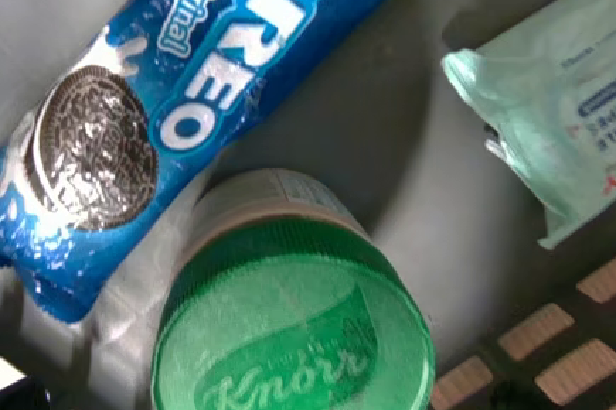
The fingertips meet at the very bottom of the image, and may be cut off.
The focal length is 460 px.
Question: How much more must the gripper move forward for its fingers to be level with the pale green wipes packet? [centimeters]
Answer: 8.1

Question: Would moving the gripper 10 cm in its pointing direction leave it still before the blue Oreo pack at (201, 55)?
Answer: No

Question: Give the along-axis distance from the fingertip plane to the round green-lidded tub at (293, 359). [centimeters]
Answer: 1.1

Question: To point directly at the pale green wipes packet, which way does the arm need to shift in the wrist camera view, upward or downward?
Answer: up

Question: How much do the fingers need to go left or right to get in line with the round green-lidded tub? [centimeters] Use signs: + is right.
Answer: 0.8

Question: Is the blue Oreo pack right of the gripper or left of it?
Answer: left

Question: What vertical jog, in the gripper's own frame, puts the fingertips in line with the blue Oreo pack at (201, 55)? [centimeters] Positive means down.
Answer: -6.2

